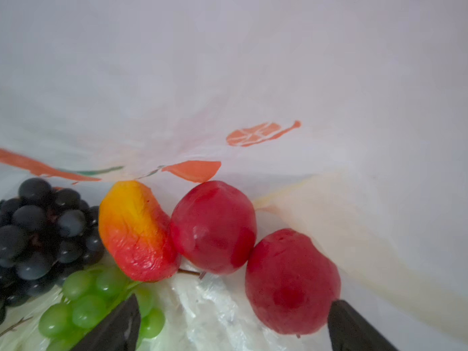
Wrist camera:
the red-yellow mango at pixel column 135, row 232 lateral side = left
